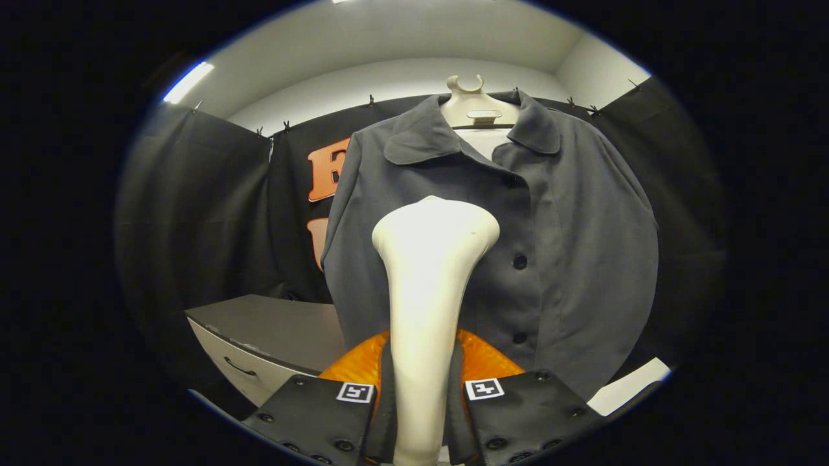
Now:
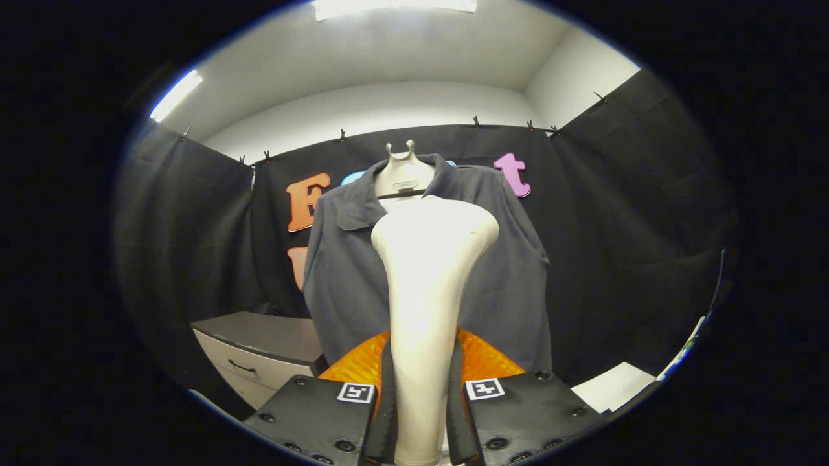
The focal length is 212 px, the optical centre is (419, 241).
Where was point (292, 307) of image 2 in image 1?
[310, 287]
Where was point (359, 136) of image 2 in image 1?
[390, 102]
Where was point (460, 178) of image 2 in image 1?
[553, 117]
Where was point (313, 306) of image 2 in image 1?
[334, 287]
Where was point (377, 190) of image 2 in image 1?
[444, 120]
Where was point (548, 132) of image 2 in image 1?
[589, 111]
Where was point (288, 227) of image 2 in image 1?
[309, 197]
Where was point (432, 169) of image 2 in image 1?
[515, 105]
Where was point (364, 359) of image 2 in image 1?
on the gripper
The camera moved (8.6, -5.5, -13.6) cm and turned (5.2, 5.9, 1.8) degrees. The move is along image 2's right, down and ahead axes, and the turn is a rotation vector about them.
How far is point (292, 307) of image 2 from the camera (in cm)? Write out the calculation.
Same point in image 1: (310, 287)
Lens distortion: too large to triangulate
Depth by eye: about 107.8 cm
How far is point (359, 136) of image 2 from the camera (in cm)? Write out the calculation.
Same point in image 1: (390, 102)
Lens distortion: too large to triangulate
Depth by eye: about 109.2 cm
